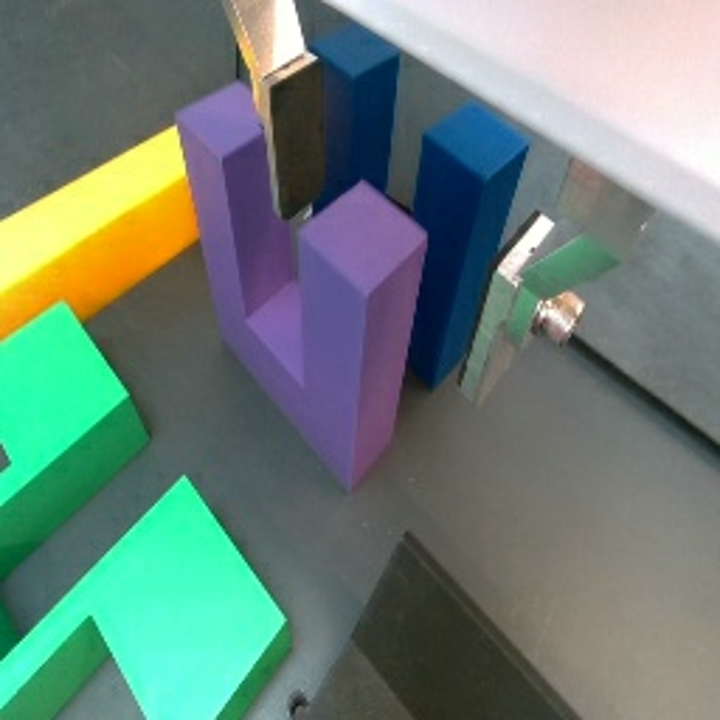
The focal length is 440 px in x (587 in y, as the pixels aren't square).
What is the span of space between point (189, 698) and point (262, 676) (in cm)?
2.8

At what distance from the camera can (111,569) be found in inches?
6.09

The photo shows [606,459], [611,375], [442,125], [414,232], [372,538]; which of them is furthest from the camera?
[611,375]

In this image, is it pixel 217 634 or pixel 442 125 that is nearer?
pixel 217 634

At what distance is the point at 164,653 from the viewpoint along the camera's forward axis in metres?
0.14

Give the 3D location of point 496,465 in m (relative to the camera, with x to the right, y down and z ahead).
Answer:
(0.072, 0.038, 0.217)

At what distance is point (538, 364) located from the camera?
0.817 ft

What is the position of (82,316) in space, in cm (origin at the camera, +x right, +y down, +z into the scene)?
(-14.9, -2.0, 24.3)

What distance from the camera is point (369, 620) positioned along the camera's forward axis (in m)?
0.17

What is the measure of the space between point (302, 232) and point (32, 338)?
0.15m

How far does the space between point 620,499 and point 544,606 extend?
62 mm

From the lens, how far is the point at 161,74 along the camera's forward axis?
320mm

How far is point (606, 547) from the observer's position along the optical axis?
0.659 ft

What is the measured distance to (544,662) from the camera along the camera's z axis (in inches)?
6.97

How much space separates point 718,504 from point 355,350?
7.85 inches

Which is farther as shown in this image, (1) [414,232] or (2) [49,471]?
(2) [49,471]

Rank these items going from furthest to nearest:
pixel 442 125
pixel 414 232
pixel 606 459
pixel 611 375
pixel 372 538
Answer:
pixel 611 375 > pixel 606 459 > pixel 372 538 > pixel 442 125 > pixel 414 232

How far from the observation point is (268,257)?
0.20 m

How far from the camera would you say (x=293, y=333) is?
0.20m

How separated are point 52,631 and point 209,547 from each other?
0.05m

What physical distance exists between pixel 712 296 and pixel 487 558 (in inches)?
6.14

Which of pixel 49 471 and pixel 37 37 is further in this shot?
pixel 37 37

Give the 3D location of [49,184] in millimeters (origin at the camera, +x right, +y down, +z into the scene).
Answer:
(-194, -86, 280)
